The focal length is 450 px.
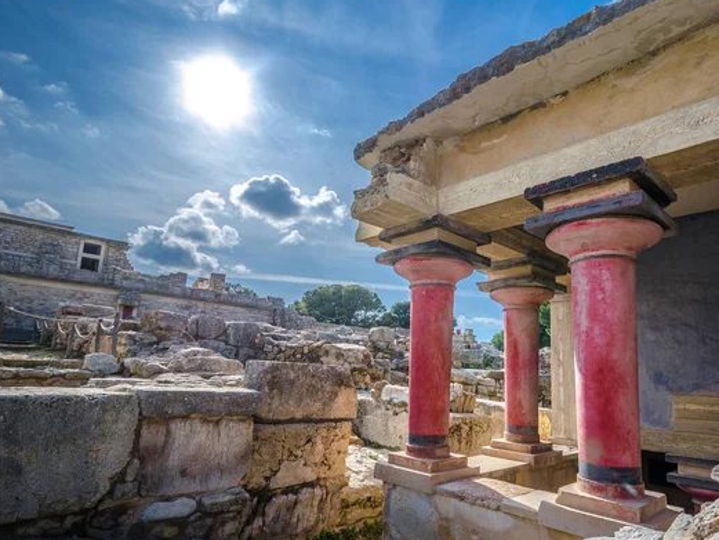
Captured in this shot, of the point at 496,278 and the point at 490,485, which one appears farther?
the point at 496,278

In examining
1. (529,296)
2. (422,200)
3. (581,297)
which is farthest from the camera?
(529,296)

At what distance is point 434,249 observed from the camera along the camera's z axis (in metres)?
3.87

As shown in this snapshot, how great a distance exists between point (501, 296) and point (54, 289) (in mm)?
24045

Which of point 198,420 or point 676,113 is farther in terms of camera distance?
point 198,420

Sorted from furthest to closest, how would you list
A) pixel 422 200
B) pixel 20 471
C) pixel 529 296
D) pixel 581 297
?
pixel 529 296, pixel 422 200, pixel 581 297, pixel 20 471

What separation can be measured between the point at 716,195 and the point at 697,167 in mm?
2071

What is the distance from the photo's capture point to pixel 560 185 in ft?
10.0

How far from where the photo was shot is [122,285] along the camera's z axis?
79.4ft

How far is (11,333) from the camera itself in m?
17.8

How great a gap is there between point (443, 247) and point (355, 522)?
264 cm

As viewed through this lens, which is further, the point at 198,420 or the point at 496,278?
the point at 496,278

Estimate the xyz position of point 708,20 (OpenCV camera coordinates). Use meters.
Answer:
(2.04, -1.46, 2.55)

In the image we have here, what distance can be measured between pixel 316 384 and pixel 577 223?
7.81 feet

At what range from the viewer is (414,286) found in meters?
4.11

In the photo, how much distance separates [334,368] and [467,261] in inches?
60.2

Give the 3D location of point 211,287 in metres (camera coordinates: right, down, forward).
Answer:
(-9.27, 1.12, 28.52)

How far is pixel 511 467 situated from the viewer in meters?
4.21

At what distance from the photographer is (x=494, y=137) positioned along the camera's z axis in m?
3.72

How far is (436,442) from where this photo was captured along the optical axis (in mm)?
3794

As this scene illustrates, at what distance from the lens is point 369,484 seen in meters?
4.36

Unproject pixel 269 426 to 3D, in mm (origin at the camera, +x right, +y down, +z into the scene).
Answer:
(-705, 1231, 3568)

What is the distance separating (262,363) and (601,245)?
8.57 ft
